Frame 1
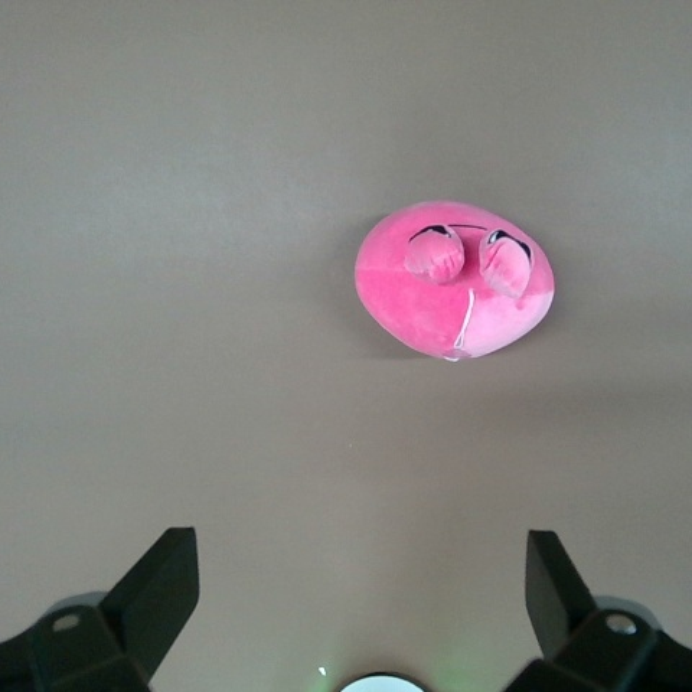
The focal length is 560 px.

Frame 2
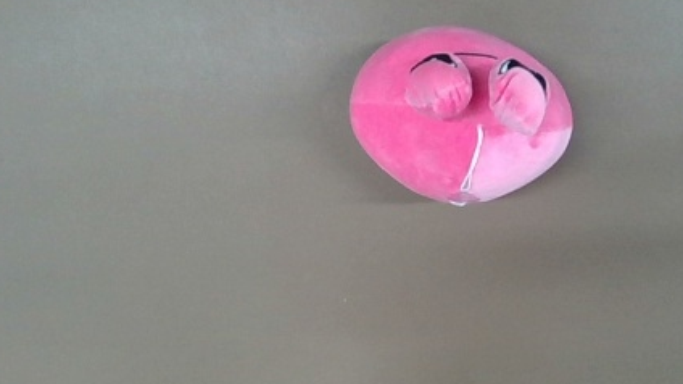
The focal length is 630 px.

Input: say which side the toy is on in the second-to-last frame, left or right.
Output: right
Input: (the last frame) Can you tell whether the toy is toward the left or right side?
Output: right
